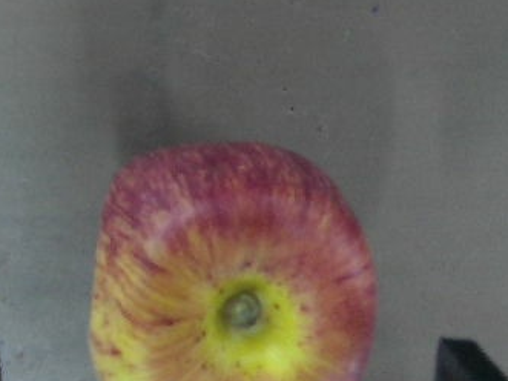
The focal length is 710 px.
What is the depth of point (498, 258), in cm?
21.2
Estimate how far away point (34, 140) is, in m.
0.206
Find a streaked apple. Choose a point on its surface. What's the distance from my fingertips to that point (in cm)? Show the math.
Where the fingertips would meet: pixel (214, 362), depth ≈ 16.0 cm
Streaked apple: pixel (235, 309), depth ≈ 15.0 cm
Ahead = object depth - fingertip depth = 15.0 - 16.0 = -1.0 cm
Right of the fingertips ≈ 0.4 cm
Down from the fingertips ≈ -1.5 cm
Distance = √(ahead² + right² + down²) = √((-1.0)² + 0.4² + (-1.5)²) = 1.8 cm
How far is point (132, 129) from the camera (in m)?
0.207
